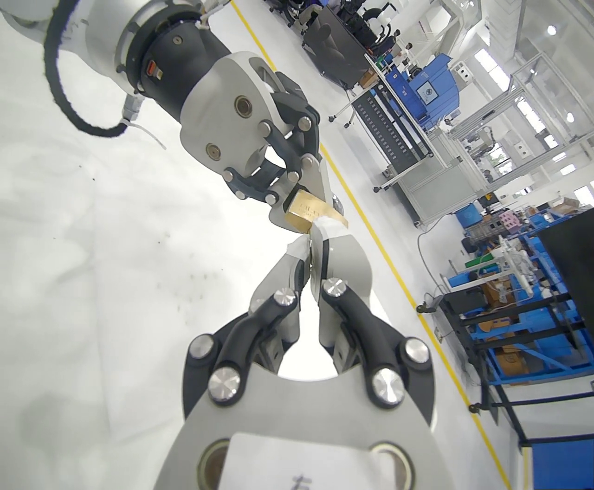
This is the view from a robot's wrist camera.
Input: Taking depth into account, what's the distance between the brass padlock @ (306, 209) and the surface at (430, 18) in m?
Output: 7.40
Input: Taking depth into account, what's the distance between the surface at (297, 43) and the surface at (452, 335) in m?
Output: 4.81
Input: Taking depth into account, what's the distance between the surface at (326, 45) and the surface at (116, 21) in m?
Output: 4.63
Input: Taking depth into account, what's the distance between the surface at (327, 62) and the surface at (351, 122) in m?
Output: 1.22
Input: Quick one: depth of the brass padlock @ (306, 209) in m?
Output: 0.15
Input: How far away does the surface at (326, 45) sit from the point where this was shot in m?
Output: 3.56
